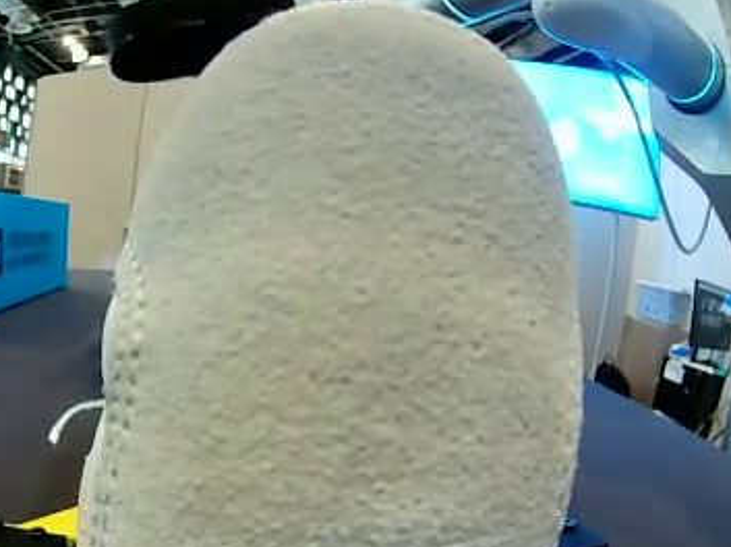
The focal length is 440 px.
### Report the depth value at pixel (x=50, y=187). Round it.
approximately 2.11 m

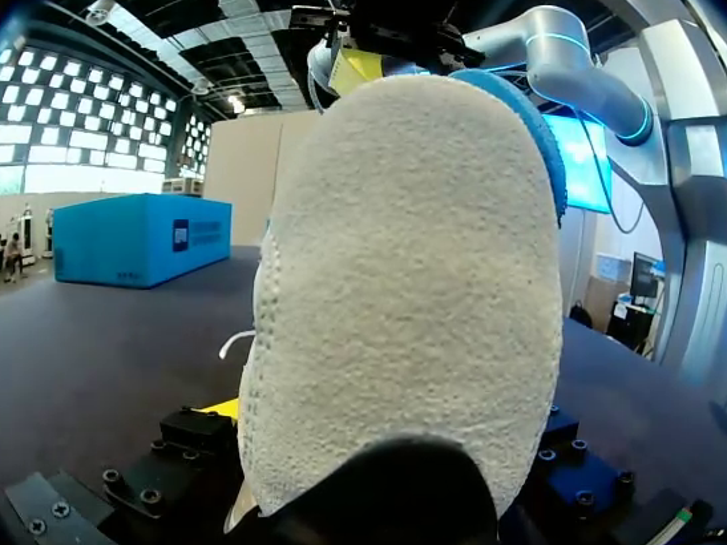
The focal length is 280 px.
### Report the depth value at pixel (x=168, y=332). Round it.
approximately 0.21 m

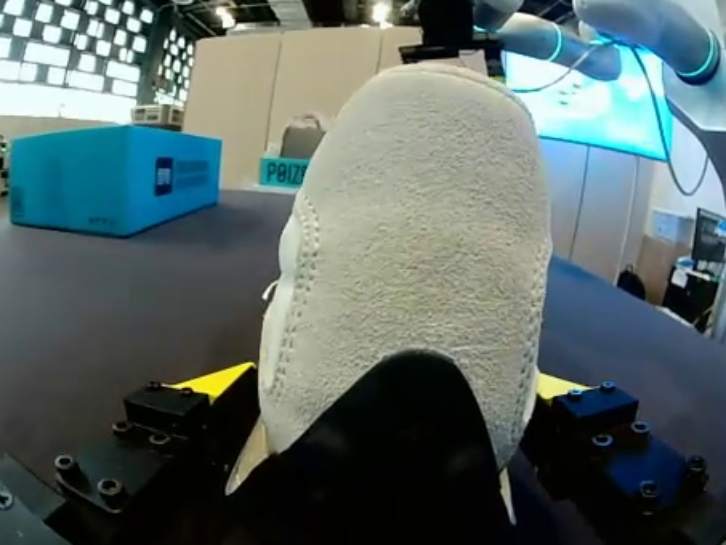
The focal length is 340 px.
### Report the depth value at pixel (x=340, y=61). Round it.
approximately 2.04 m

